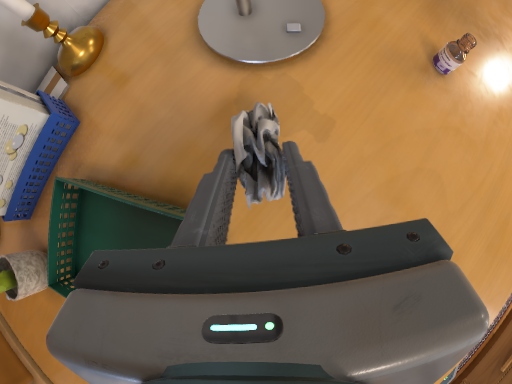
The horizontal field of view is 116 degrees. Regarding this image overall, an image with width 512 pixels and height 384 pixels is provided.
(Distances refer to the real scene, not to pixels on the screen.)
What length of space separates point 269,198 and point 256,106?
0.074 m

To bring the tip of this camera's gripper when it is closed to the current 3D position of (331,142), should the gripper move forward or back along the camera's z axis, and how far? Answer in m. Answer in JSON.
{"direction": "forward", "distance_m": 0.066}

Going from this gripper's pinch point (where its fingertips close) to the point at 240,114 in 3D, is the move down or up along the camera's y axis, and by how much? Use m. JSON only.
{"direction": "up", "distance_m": 0.032}

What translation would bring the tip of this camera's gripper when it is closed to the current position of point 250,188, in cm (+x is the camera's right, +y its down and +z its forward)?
(-0.7, 2.5, -0.5)

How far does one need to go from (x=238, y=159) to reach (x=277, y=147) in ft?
0.130

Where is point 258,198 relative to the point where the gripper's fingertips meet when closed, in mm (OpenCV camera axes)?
(-1, 33, -2)

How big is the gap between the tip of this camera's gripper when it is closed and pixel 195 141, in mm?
113

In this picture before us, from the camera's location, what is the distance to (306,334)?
49mm

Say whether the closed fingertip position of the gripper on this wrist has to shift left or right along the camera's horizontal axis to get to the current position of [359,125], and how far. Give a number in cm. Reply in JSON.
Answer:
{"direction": "right", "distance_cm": 11.7}

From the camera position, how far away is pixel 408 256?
0.063 meters

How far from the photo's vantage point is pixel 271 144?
0.204 m

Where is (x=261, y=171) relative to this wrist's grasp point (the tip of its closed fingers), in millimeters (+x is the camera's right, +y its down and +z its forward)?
(1, 11, -1)

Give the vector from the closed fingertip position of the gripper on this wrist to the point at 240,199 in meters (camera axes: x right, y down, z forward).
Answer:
(-0.020, 0.036, 0.074)

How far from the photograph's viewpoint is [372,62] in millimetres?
268

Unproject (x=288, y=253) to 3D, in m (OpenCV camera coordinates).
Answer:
(0.010, 0.018, 0.074)

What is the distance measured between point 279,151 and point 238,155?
0.037 meters

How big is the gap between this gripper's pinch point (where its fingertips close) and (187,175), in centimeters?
11.5

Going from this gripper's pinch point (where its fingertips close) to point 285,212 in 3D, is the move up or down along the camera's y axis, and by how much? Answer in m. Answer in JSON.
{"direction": "down", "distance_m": 0.050}

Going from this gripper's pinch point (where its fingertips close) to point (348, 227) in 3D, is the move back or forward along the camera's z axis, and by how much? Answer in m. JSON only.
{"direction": "forward", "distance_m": 0.062}

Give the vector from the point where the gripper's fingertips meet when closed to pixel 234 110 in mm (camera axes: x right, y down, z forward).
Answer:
(-28, -67, 76)
